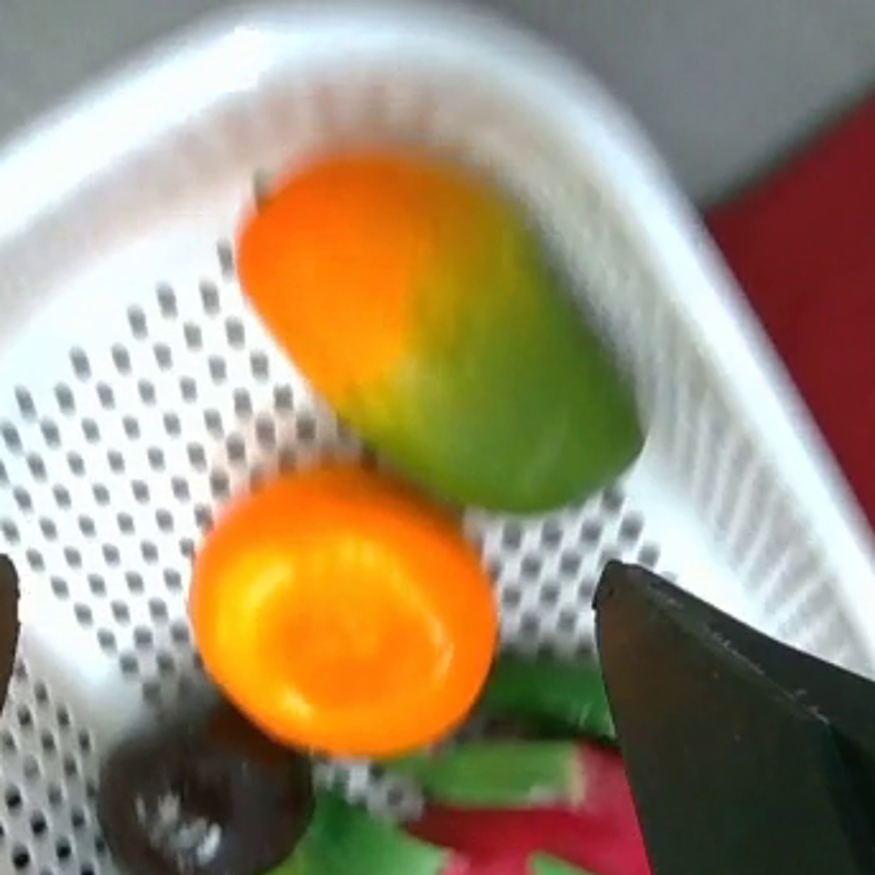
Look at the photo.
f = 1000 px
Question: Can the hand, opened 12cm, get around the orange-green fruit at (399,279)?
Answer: Yes.

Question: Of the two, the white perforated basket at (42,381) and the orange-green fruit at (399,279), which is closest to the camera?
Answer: The orange-green fruit.

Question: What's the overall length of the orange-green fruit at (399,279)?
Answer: 10.1cm.

